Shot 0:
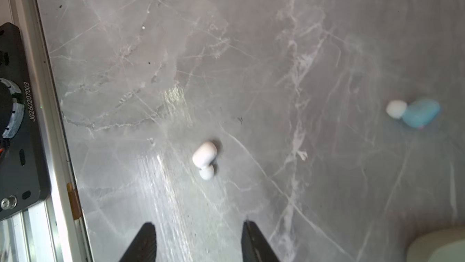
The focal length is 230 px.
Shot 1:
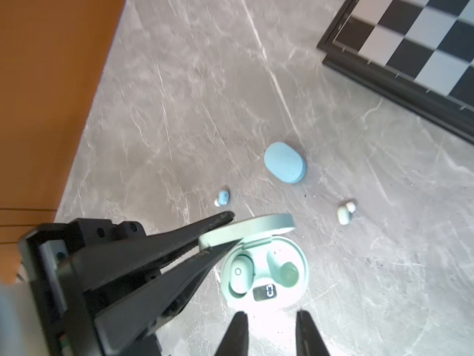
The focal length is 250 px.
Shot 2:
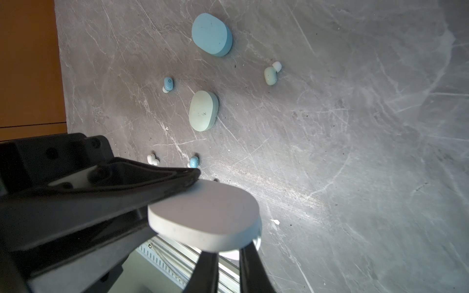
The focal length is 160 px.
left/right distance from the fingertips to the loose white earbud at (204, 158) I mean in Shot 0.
0.006 m right

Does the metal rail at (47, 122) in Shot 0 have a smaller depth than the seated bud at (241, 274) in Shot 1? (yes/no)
no

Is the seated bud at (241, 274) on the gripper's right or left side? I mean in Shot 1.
left

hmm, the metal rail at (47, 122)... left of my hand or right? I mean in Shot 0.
left

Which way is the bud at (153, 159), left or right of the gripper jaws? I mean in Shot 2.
left

